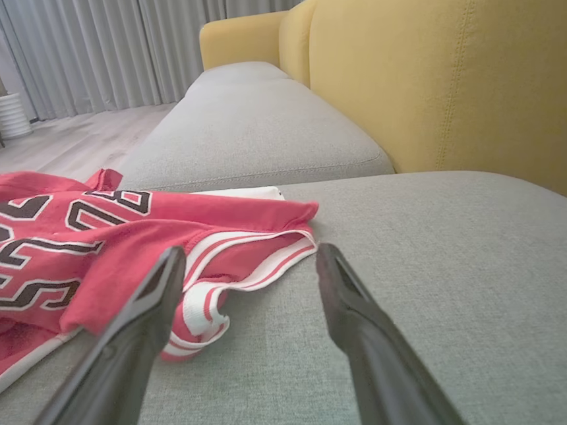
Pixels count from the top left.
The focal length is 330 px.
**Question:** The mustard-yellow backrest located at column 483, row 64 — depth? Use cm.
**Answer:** 48.9 centimetres.

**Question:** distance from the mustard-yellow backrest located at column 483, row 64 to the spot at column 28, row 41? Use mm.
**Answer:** 4147 millimetres.

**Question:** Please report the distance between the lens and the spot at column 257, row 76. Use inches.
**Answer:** 62.1 inches.

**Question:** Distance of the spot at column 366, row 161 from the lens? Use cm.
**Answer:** 61.2 centimetres.

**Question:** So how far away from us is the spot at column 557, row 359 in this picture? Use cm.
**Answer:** 18.7 centimetres.

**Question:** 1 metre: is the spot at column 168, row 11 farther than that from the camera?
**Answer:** Yes.

